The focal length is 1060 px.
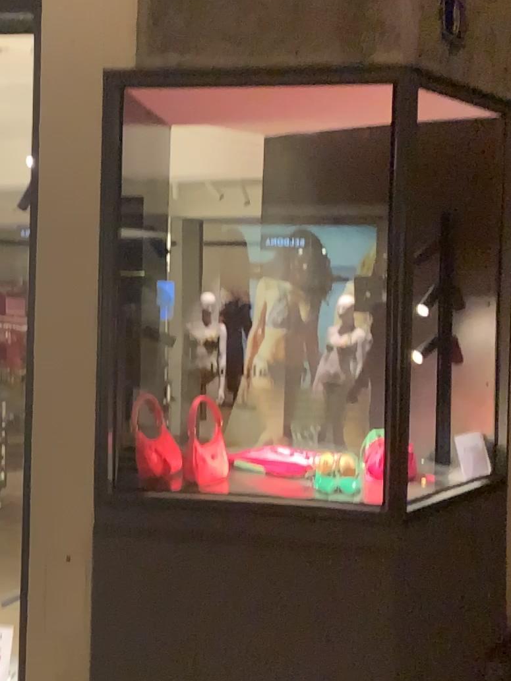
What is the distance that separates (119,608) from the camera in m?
3.56

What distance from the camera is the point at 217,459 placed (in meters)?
3.76

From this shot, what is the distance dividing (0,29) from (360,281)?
5.71 feet

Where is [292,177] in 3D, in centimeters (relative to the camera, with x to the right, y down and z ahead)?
(17, -74, 481)

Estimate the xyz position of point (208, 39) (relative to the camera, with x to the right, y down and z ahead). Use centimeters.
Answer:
(-15, -97, 337)

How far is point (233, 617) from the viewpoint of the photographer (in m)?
3.49

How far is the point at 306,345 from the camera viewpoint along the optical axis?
15.7 feet

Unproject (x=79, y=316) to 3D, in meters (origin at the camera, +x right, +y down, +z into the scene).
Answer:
(-0.59, -0.08, 3.52)

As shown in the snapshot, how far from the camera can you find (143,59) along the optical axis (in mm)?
3386

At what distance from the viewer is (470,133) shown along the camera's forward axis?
4.04 m

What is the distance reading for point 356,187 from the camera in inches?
179

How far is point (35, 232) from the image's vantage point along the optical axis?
3551 millimetres

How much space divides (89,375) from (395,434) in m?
1.03

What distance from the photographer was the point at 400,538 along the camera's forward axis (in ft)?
11.5
